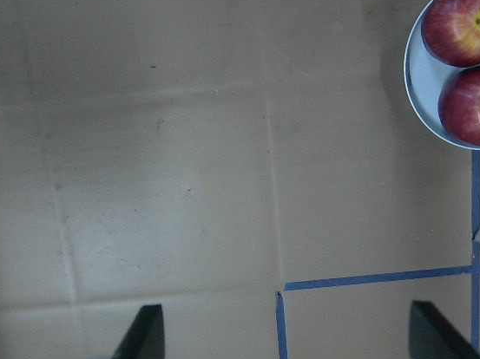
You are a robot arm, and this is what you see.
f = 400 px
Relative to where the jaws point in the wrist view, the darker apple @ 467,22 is 16.8 cm up.
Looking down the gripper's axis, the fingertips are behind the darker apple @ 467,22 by 22.3 cm.
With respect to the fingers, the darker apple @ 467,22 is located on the right.
